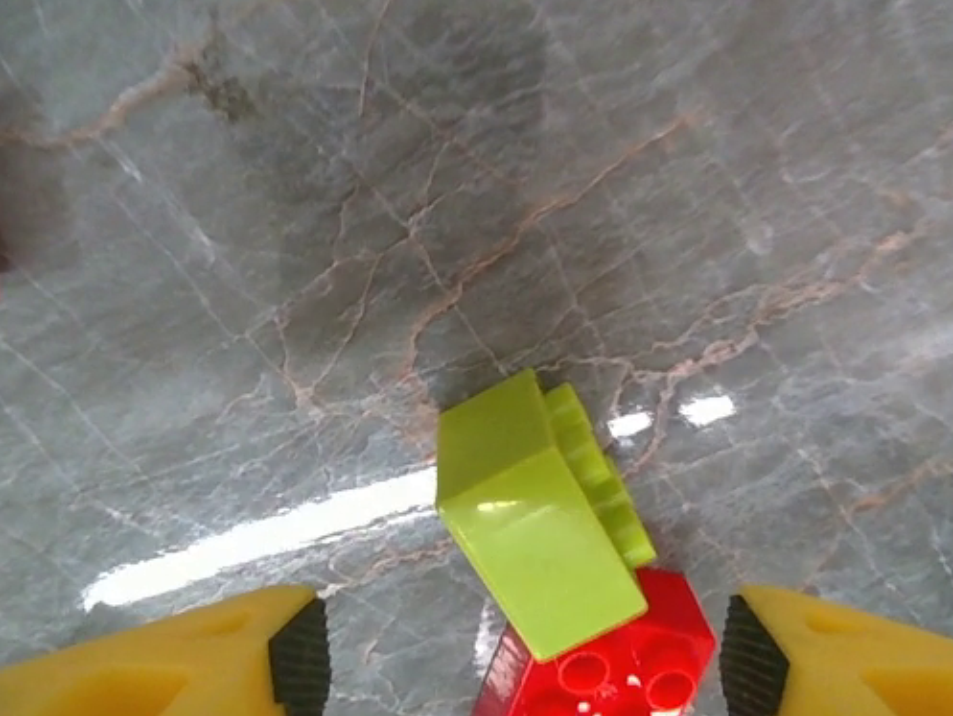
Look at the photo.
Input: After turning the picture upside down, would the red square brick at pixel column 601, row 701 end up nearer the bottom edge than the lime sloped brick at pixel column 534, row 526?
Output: no
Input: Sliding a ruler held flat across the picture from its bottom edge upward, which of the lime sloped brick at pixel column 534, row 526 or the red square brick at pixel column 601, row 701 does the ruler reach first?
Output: the red square brick
